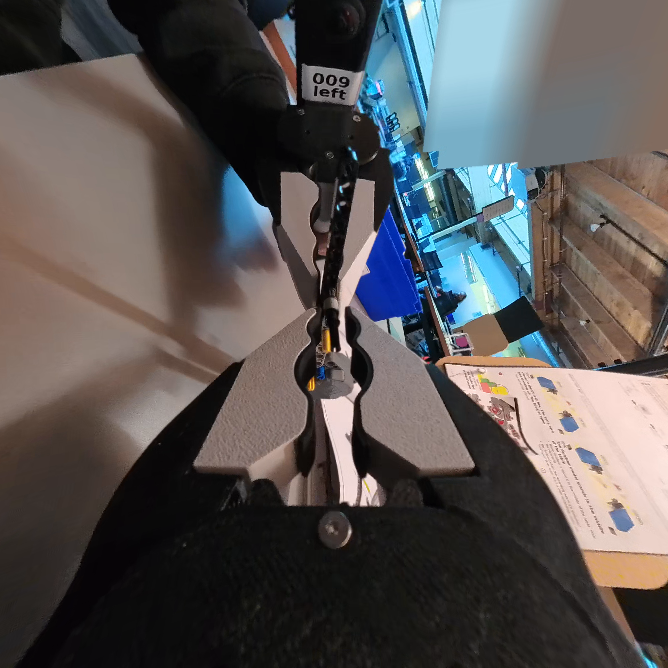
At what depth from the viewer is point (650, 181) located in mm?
3365

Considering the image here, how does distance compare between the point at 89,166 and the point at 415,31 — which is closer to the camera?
the point at 89,166

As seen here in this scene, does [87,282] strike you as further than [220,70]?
No

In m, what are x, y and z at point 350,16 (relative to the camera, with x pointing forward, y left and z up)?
(0.143, -0.008, 0.162)

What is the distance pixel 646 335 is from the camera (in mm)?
4312

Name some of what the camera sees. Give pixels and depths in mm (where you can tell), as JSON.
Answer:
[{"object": "yellow axle", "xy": [327, 340]}, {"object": "grey connector", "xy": [330, 383], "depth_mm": 190}, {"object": "worktop", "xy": [90, 325], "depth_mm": 131}, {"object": "beam", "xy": [334, 253], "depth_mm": 149}]

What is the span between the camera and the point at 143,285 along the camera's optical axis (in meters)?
0.162

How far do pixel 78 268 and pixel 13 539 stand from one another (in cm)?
10.9

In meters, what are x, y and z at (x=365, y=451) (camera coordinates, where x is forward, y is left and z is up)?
(0.072, -0.008, -0.030)

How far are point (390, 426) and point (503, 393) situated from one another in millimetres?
522

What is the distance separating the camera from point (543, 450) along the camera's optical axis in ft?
1.420

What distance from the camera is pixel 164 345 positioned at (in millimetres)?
162

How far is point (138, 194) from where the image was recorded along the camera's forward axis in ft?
0.583

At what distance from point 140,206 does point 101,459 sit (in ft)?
0.482

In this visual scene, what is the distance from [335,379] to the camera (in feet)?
0.614

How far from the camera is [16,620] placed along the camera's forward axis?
88mm

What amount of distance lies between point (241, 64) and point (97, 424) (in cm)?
28.7

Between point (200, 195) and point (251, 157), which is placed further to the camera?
point (251, 157)
